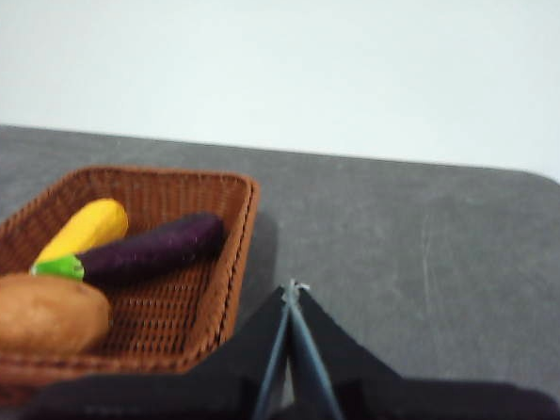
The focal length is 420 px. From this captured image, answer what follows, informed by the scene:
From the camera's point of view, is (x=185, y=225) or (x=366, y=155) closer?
(x=185, y=225)

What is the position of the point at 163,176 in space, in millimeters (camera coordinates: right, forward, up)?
(-124, 457, 36)

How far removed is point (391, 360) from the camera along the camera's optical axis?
0.32 metres

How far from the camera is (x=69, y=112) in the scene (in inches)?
30.38

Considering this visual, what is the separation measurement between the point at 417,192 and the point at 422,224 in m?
0.11

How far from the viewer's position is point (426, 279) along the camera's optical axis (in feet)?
1.40

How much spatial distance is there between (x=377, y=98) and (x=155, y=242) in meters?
0.51

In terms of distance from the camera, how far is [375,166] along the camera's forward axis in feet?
2.41

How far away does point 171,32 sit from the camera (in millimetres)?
698

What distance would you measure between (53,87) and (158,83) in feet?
0.61

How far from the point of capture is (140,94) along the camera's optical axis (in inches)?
29.46

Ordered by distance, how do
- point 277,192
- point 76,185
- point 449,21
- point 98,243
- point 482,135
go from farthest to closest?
1. point 482,135
2. point 449,21
3. point 277,192
4. point 76,185
5. point 98,243

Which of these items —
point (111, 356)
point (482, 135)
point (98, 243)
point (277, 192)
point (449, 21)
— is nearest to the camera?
point (111, 356)

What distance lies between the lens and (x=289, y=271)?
0.42 metres

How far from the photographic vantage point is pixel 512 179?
28.28 inches

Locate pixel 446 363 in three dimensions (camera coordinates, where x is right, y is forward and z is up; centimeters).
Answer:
(12.8, 32.3, -11.8)

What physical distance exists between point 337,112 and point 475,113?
23.5cm

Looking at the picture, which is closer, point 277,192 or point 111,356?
point 111,356

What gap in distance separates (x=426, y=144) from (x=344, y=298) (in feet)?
1.51

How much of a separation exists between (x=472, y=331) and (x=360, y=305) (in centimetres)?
9.7

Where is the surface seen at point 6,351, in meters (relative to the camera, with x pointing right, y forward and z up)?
(-0.151, 0.240, -0.079)

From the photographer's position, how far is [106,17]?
695 millimetres

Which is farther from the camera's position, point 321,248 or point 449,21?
point 449,21
